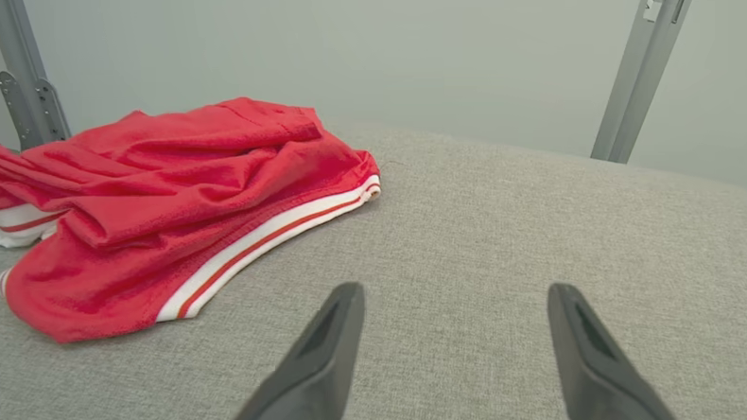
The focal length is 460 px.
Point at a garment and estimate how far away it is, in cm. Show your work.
Location: (170, 194)
Edge pixels: (40, 241), (378, 172)
Size in the image = √((378 − 40)² + (241 − 172)²) = 345 px
Physical size ≈ 18.5 cm
Depth = focal length × physical size / size in the image = 460 × 18.5 / 345 = 24.7 cm
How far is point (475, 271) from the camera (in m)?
0.269
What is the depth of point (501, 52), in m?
0.650
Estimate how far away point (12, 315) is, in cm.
21.0
